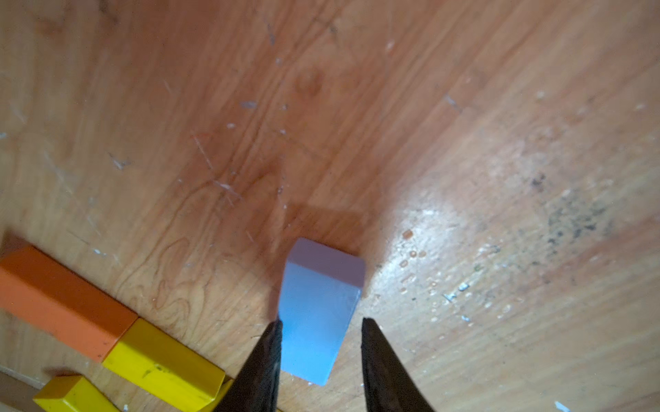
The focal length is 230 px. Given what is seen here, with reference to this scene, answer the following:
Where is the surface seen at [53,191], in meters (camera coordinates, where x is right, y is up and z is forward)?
(-0.119, 0.004, 0.102)

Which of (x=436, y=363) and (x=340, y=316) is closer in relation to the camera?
(x=340, y=316)

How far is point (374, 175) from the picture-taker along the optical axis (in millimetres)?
82

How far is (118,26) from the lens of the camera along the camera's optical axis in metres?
0.072

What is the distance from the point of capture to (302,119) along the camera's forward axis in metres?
0.077

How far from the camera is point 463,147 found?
0.075m

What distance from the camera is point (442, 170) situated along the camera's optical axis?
78 millimetres

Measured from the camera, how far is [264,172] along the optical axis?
0.086 m

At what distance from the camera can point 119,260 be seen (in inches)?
4.55

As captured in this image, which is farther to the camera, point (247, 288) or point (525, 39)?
point (247, 288)

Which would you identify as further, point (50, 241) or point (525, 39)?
point (50, 241)

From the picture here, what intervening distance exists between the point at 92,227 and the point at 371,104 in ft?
0.442

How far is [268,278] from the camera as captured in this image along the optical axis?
10.8 centimetres

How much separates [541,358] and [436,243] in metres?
0.083

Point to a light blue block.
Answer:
(318,306)

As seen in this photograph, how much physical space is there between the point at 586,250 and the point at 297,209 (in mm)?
107

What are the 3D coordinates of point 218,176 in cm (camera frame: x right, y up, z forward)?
(-4.0, 0.9, 8.9)

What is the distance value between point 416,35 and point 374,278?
0.272 ft
